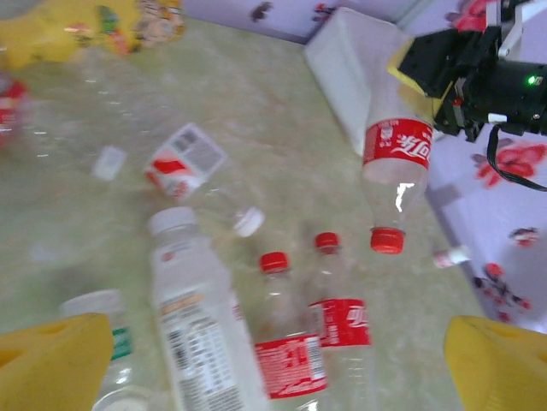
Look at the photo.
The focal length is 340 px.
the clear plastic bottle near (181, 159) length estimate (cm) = 22.2
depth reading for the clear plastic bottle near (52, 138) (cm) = 30.3
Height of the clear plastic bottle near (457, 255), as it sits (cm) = 4.9
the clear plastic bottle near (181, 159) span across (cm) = 5.7
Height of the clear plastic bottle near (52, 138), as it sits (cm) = 4.9
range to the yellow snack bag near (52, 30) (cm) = 29.4
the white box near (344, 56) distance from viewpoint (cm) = 55.5
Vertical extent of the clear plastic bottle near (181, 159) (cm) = 6.1
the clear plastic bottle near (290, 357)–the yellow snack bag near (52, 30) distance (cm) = 35.4
